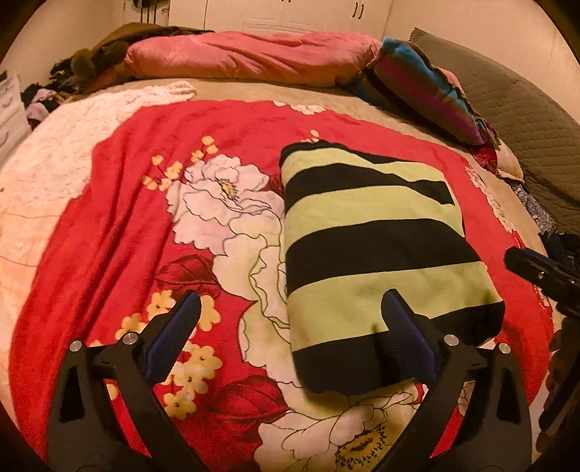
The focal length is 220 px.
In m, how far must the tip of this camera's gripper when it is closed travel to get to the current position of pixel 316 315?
0.024

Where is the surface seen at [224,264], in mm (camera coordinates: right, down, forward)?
(-58, 29, 191)

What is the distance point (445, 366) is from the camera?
52 mm

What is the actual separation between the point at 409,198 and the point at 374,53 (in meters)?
0.765

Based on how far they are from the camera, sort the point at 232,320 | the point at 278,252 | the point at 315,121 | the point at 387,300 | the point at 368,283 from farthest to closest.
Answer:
the point at 315,121 > the point at 278,252 > the point at 232,320 > the point at 368,283 > the point at 387,300

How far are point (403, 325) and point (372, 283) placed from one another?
5.3 centimetres

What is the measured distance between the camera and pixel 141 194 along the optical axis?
218mm

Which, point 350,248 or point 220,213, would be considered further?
point 220,213

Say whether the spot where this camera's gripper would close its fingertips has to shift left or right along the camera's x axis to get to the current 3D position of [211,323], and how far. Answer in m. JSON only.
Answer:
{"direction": "left", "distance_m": 0.060}

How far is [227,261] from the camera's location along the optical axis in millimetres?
193

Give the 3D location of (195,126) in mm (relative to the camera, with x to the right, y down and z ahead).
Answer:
(-152, -170, 311)

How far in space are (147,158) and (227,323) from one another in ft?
0.797

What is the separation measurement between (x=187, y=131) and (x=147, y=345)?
32.7 centimetres

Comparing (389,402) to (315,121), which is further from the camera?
(315,121)

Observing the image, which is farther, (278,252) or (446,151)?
(446,151)

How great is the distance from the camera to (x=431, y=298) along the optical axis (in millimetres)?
140

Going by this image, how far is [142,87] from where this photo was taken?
493 millimetres

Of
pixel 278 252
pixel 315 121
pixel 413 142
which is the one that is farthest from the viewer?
pixel 413 142

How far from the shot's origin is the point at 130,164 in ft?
0.769

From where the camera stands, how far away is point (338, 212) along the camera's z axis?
6.80 inches

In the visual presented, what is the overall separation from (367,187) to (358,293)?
9.7cm

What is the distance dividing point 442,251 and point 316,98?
1.847 feet

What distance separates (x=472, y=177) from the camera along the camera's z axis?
0.430 metres

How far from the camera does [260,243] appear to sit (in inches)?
8.34

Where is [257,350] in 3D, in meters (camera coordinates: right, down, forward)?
(-0.025, 0.089, 0.150)

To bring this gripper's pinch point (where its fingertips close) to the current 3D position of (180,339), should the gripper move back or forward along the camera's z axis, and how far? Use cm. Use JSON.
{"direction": "back", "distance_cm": 4.6}

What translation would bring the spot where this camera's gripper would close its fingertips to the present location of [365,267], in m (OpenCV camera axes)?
(0.051, -0.011, 0.012)
